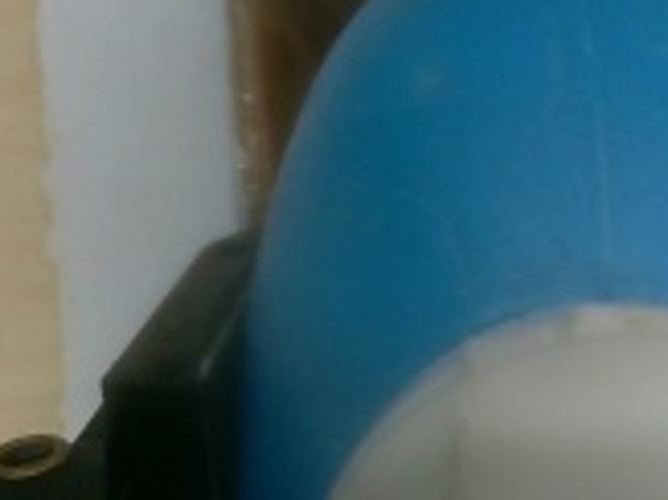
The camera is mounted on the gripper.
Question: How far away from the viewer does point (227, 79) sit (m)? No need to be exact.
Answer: 0.33 m

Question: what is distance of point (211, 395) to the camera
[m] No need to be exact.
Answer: 0.08 m

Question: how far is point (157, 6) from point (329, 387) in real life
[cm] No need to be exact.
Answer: 29 cm

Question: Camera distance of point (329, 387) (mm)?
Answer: 72 mm

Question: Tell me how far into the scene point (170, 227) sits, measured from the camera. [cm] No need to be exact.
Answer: 34 cm

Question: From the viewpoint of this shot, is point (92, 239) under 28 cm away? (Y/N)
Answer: N

